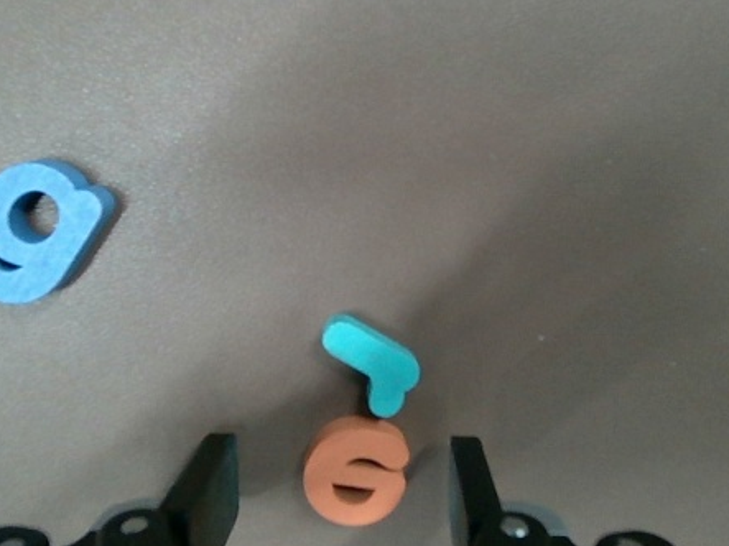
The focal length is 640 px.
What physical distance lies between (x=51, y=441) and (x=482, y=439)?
0.108m

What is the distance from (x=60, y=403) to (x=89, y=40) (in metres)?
0.087

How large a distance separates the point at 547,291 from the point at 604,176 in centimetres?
3.2

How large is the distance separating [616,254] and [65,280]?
0.134m

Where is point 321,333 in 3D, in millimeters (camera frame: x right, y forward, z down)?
(-10, 159, 15)

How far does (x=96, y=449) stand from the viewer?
0.529 ft

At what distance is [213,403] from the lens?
16.1cm

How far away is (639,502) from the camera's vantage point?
17.3cm

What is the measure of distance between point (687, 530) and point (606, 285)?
2.94 inches

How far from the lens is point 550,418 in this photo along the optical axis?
16.7cm

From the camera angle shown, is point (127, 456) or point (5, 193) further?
point (127, 456)

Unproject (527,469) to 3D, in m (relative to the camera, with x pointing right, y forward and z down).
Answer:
(0.043, 0.169, 0.052)

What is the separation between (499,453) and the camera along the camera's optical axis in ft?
0.551

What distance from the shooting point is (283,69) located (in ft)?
0.483

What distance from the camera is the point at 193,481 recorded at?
0.448ft

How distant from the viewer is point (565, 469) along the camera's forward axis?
17.0 centimetres

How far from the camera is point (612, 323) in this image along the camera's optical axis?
0.535 ft

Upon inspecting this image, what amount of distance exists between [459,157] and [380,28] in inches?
1.40

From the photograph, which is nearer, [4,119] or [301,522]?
[4,119]

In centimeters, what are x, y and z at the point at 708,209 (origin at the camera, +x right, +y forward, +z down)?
(8.8, 15.9, -1.6)
